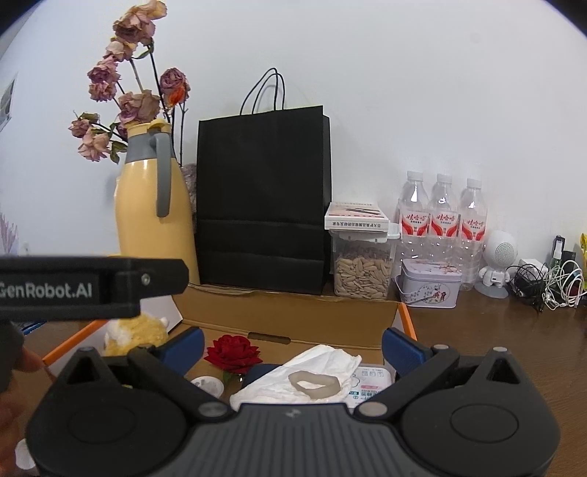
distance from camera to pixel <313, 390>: 192 millimeters
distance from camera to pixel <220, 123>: 454 millimeters
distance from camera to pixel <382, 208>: 531 millimeters
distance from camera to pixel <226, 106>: 534 millimeters
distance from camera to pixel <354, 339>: 329 millimeters
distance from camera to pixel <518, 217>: 448 millimeters
